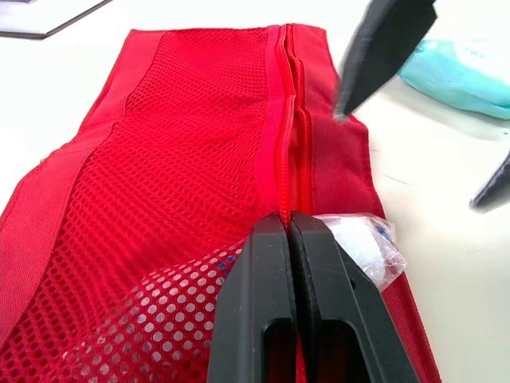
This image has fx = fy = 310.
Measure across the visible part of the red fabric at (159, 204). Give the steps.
Actual size: about 17.7 cm
Edges: (9, 204), (379, 204)
Size in pixels = 379 - 9 = 370 px
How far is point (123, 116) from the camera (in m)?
0.186
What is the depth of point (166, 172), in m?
0.144
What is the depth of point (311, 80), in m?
0.191
